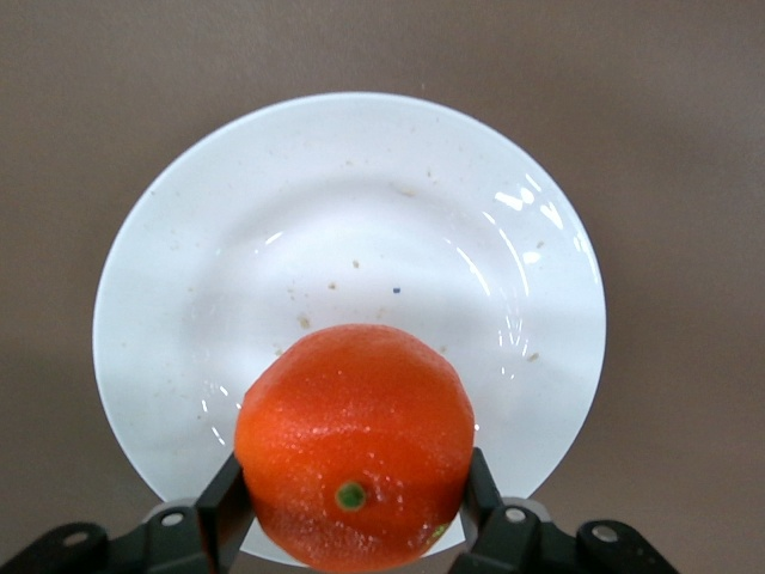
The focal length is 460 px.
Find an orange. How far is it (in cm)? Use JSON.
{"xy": [354, 437], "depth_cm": 12.8}
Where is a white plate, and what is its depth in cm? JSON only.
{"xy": [328, 209], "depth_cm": 21.4}
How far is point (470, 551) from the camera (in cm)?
9.4
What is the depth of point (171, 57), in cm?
19.6
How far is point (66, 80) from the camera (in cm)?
19.4
